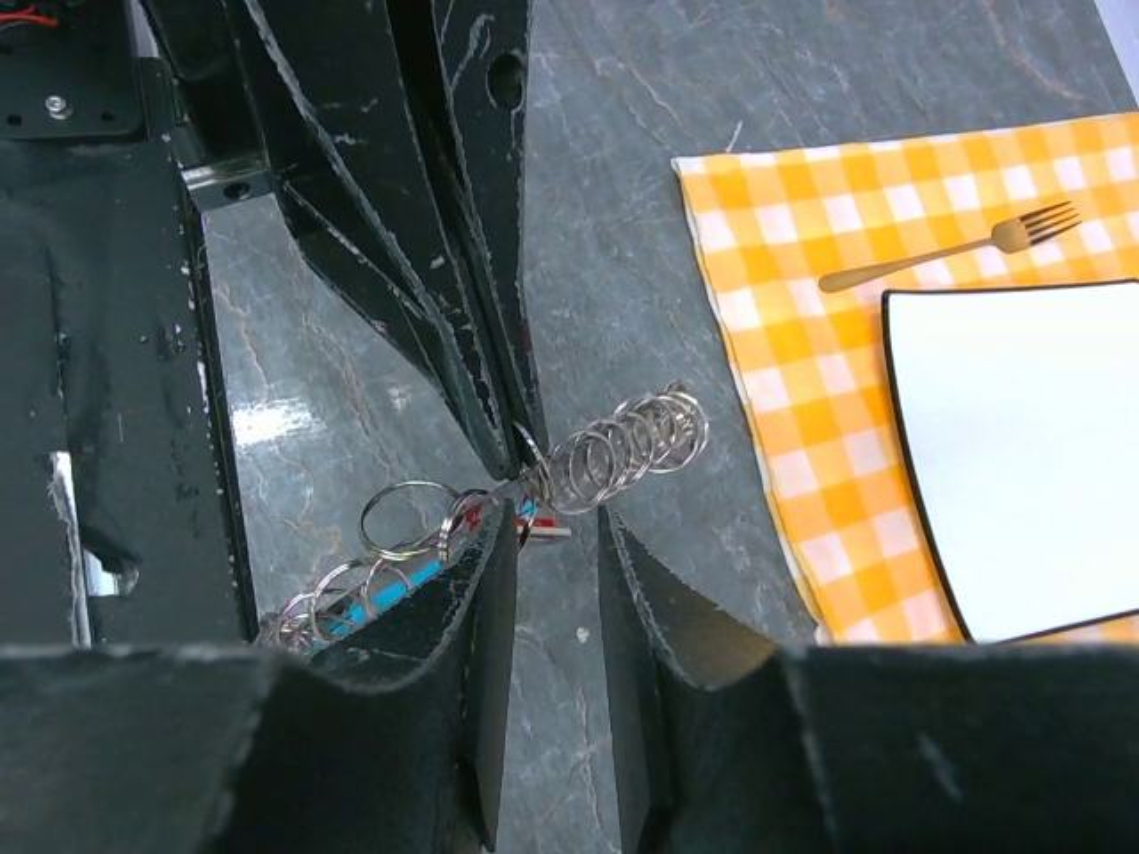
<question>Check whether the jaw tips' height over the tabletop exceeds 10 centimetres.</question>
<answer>Yes.</answer>
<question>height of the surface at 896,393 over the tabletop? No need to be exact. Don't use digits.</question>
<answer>Two centimetres.</answer>
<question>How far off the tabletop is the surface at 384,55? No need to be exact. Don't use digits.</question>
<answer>Twenty-six centimetres.</answer>
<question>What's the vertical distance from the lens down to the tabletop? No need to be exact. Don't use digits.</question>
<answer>Thirty-five centimetres.</answer>
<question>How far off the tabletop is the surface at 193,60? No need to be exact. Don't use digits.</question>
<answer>Twenty-four centimetres.</answer>
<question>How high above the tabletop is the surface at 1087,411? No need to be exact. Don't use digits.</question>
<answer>Two centimetres.</answer>
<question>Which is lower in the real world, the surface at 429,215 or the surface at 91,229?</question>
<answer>The surface at 91,229.</answer>
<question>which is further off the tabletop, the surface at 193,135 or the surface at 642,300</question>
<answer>The surface at 193,135.</answer>
